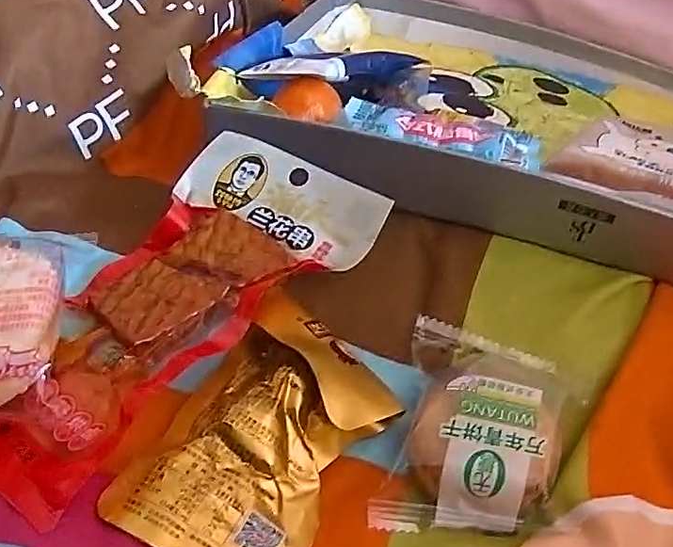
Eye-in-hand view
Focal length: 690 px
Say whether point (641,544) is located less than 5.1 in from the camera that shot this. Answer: No
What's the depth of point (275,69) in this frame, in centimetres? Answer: 31.4
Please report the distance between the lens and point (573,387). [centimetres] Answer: 24.0
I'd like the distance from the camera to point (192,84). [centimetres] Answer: 29.5
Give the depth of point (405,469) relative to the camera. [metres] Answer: 0.219
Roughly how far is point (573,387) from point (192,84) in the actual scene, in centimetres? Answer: 20.1
